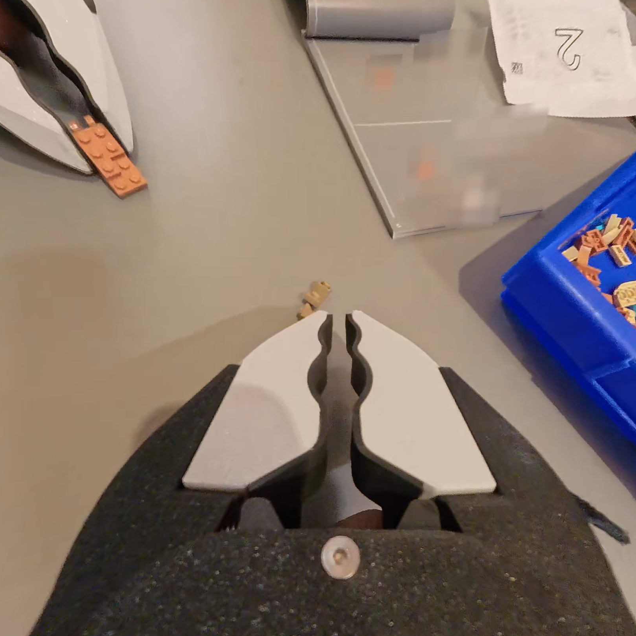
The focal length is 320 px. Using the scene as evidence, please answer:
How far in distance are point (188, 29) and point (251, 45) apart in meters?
0.046

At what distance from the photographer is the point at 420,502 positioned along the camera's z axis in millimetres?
57

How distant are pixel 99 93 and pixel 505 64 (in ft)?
1.068

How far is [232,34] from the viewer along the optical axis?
0.262 meters

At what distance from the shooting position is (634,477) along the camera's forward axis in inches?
6.16

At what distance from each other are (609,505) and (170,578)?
211mm

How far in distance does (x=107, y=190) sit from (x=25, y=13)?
7.4 cm

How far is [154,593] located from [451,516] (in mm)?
50

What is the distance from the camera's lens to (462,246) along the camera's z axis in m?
0.208

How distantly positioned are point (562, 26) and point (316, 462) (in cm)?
46.4

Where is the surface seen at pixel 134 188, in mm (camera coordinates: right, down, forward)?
(-98, -68, 185)

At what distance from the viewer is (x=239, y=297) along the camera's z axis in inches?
6.78

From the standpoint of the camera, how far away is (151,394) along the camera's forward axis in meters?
0.147

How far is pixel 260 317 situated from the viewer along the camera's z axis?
0.169 metres

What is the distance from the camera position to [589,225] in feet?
0.689

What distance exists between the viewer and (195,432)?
75mm

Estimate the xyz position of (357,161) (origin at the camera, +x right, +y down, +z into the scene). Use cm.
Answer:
(2.9, -10.7, 22.6)

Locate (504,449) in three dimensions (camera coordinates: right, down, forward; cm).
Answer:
(4.2, 3.0, 6.7)
